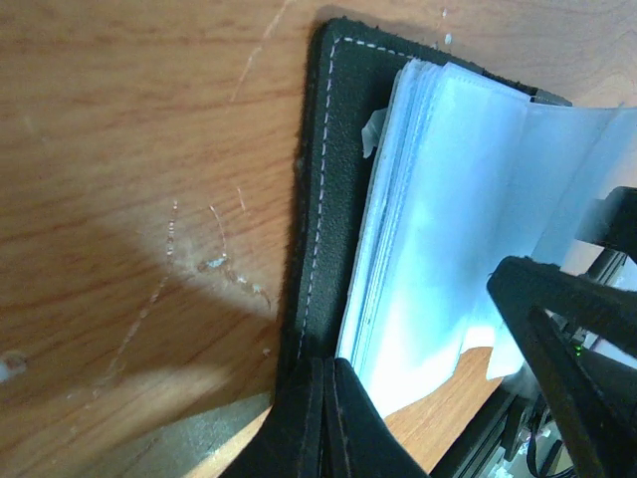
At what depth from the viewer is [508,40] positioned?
0.12m

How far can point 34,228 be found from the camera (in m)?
0.05

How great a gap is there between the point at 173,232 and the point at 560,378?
0.354 ft

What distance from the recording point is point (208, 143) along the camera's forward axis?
0.06 meters

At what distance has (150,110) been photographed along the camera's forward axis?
0.181ft

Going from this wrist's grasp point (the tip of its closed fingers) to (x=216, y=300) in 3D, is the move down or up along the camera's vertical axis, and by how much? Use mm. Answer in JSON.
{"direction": "up", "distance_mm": 24}

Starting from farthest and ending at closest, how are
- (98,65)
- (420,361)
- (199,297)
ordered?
(420,361) → (199,297) → (98,65)

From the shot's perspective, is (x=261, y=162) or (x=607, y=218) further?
(x=607, y=218)

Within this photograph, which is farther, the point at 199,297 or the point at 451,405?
the point at 451,405

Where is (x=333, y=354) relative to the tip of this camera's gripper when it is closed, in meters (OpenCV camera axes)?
(0.003, -0.006, 0.005)

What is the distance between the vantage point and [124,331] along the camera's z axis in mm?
62

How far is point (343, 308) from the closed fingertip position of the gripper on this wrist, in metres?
0.02

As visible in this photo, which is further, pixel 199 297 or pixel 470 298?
pixel 470 298

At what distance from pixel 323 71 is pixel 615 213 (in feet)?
0.51

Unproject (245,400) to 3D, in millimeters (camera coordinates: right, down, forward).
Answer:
(-16, 36, 88)

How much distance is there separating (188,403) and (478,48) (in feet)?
0.39

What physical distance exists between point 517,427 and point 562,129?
0.27m

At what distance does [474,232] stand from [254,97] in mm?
86

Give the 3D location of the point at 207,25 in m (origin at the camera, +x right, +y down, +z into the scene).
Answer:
(-0.016, -0.032, 0.057)

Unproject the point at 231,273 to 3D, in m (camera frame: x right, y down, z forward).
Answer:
(-0.016, 0.006, 0.074)

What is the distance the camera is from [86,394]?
0.06m

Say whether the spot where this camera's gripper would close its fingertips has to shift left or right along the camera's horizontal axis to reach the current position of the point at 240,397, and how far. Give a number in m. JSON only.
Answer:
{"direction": "left", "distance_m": 0.018}

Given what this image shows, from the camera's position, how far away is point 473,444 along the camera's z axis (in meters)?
0.26

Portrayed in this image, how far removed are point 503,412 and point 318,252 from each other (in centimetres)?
28.6

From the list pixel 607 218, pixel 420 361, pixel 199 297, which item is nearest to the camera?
pixel 199 297

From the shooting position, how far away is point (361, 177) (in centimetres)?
8.7

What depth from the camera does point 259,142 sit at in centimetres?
7.0
